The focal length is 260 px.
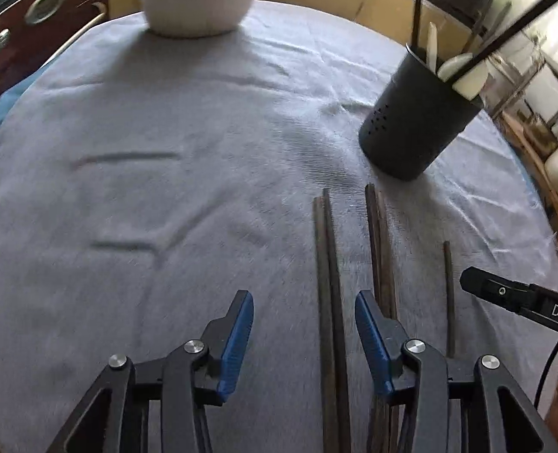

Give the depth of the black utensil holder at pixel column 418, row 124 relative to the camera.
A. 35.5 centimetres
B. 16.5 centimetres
B
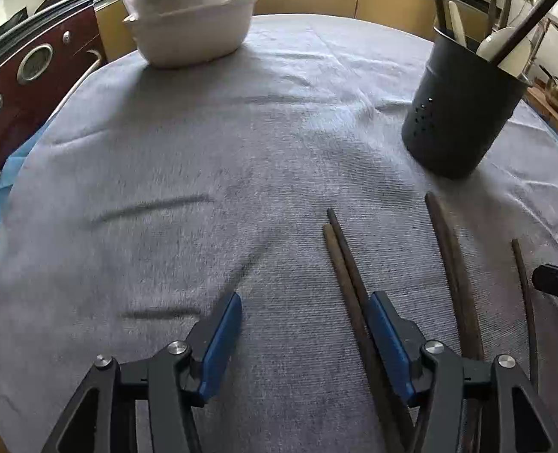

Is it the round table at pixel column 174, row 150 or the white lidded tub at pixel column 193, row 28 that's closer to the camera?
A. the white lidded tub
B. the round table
B
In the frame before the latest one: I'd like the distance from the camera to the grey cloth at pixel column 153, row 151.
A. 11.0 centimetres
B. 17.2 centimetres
B
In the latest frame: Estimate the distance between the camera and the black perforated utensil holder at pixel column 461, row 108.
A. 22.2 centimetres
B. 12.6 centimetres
B
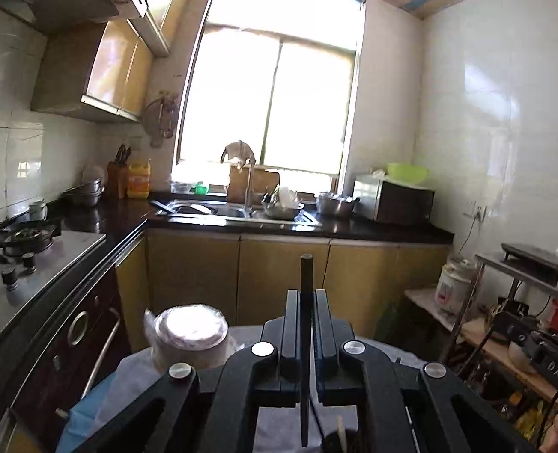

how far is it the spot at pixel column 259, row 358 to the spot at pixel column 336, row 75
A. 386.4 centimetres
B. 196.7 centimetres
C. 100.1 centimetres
B
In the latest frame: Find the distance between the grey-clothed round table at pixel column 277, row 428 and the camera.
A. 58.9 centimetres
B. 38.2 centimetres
B
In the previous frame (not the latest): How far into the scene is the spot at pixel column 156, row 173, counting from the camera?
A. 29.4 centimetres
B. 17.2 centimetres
B
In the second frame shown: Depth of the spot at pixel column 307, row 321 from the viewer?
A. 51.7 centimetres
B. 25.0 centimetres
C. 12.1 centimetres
C
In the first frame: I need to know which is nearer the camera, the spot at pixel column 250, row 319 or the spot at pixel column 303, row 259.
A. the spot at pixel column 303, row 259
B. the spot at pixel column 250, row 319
B
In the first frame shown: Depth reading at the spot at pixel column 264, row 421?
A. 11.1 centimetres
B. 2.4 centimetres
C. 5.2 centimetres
A
